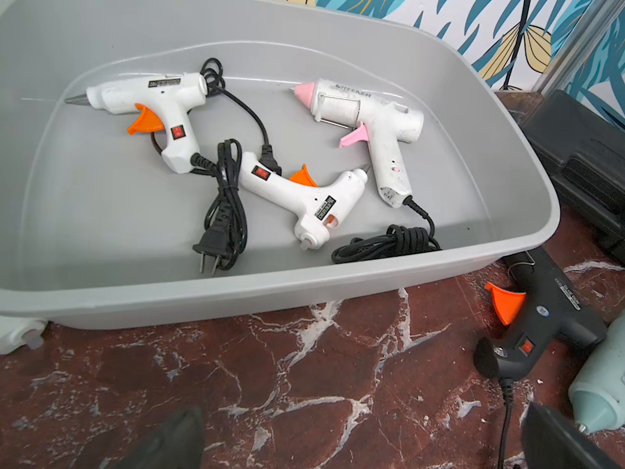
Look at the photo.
Operator: Compute the up-down displacement of the orange-trigger glue gun seen at x=142, y=99 from the gripper's pointing axis in the tool frame. Measure in centimetres.
Robot: Up 4.5 centimetres
Operator: Is the arm lined up on the pink-trigger glue gun seen at x=382, y=137, give or take 4 centimetres?
Robot: Yes
Operator: what sideways move puts the gripper in line with the twin glue gun seen at x=314, y=200 (centimetres)?
Robot: Left 4.5 centimetres
Operator: Where does the storage box seen at x=193, y=293 sit, left or right, with respect to the gripper?
Robot: Left
Operator: What is the forward (approach-axis) distance from the jaw tips to the pink-trigger glue gun seen at x=382, y=137 (centimetres)?
Robot: 33.6 centimetres
Operator: Tell me the sideways distance I'd have to cover to line up with the orange-trigger glue gun seen at x=142, y=99. Measure in centimetres.
Robot: Left 20.5 centimetres
Operator: How far ahead of the fingertips is the twin glue gun seen at x=314, y=200, measured along the gripper's pointing direction (centimetres)?
Robot: 23.5 centimetres
Operator: Along the line the hand is pointing, how far ahead of the fingertips does the storage box seen at x=193, y=293 lie (centimetres)?
Robot: 8.5 centimetres
